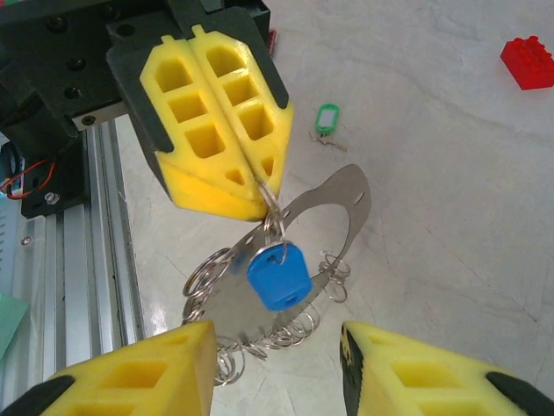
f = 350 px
1. please estimate depth for the green key
I need it in m.
0.38 meters
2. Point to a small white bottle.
not in the image
3. Which is closer: the spot at pixel (44,40), the spot at pixel (358,247)?
the spot at pixel (44,40)
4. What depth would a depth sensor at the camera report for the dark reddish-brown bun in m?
dark reddish-brown bun not found
5. At which pixel can you see the blue key, and how far away, in m?
(279,275), 0.12 meters
